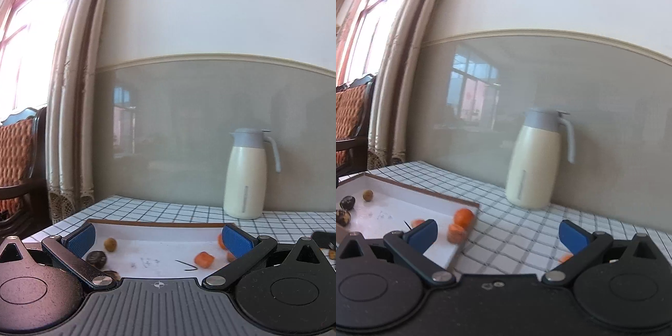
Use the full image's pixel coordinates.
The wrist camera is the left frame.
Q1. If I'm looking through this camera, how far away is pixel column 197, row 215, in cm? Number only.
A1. 58.7

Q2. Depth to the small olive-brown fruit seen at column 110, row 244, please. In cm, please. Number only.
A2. 34.6

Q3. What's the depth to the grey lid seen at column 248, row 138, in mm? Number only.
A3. 535

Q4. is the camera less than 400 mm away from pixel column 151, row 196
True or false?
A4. False

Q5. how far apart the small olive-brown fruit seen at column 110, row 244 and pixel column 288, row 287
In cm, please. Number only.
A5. 35.2

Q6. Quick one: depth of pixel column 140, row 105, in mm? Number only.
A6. 727

